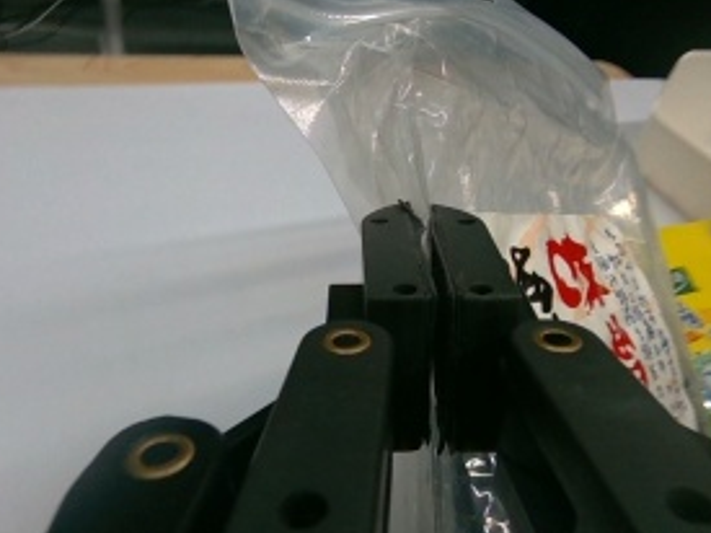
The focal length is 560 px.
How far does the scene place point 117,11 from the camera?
61.87 inches

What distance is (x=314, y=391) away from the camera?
0.067m

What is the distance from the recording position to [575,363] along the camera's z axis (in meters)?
0.071

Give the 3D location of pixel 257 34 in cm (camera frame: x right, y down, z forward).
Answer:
(-2.5, -6.0, 15.0)

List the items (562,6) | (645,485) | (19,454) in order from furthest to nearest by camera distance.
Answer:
(562,6), (19,454), (645,485)

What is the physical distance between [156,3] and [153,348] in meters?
2.030

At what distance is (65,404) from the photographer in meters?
0.211

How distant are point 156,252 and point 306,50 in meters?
0.161

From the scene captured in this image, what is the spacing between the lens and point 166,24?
6.134ft

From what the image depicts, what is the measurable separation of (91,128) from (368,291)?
30.5cm

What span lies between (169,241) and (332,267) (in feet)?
0.270

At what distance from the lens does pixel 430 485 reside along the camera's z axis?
97mm

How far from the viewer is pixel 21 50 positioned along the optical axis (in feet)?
5.176

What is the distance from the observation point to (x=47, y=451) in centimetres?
19.8

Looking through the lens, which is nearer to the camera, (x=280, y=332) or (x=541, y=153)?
(x=541, y=153)

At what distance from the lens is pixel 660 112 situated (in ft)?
1.383

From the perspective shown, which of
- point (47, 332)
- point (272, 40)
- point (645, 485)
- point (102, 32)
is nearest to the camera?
point (645, 485)

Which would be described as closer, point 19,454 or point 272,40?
point 272,40

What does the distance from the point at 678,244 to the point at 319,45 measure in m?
0.316

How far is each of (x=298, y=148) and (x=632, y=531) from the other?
1.127 ft

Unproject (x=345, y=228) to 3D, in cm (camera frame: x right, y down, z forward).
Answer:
(-0.5, -2.1, 32.2)

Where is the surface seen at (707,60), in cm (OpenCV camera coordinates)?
(26.3, -15.4, 40.9)

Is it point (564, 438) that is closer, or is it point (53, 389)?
point (564, 438)
